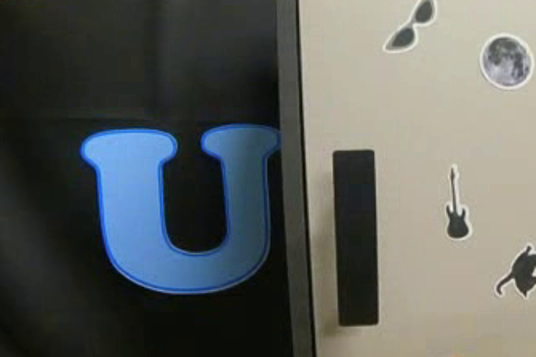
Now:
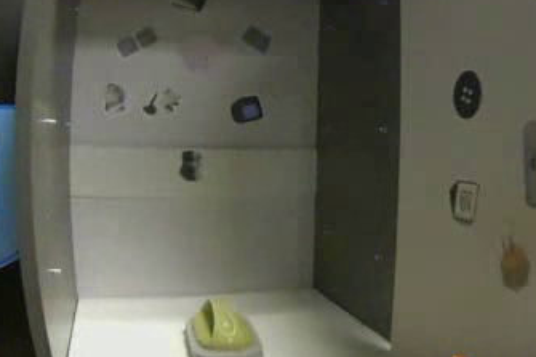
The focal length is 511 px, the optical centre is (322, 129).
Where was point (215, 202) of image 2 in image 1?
hidden
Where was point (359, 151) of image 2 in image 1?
out of view
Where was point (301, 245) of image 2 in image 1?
out of view
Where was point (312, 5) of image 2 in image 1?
out of view
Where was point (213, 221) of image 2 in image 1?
hidden
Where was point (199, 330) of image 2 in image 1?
hidden
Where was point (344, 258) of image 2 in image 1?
out of view
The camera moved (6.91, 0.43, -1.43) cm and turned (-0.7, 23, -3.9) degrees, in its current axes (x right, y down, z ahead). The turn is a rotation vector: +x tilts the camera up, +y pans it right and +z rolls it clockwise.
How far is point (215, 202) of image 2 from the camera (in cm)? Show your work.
Match in image 1: hidden, so can't triangulate
Estimated depth ≈ 76.8 cm
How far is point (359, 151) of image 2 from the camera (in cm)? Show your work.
Match in image 1: out of view, so can't triangulate
Estimated depth ≈ 67.0 cm
